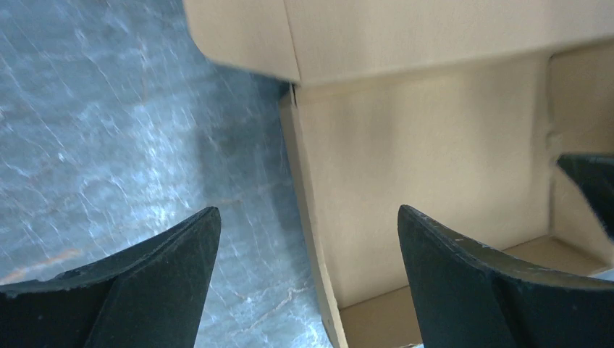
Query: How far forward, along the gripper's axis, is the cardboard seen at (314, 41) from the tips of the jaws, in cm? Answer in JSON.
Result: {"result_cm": 8.1}
